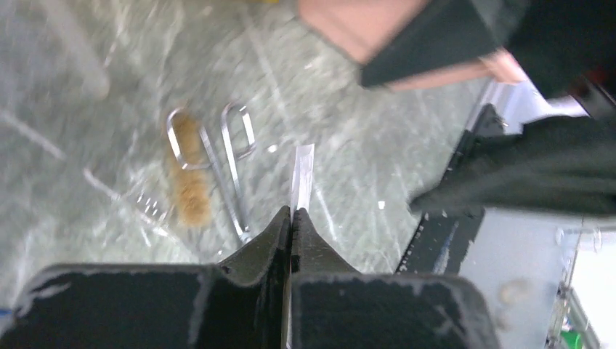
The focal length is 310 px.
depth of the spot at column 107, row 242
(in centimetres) 22.0cm.
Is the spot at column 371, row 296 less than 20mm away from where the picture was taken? No.
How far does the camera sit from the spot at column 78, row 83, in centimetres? 21.3cm.
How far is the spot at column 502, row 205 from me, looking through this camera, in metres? 0.112m.
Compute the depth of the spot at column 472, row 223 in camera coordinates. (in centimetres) 49.4cm.
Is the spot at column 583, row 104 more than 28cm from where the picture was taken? No.
